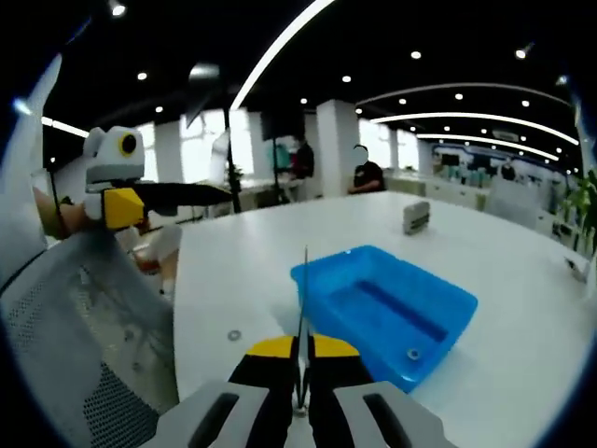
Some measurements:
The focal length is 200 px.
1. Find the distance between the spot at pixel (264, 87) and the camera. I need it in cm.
about 298 cm
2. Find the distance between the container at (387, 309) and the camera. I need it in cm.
about 21 cm
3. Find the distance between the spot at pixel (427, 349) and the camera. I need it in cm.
about 14 cm
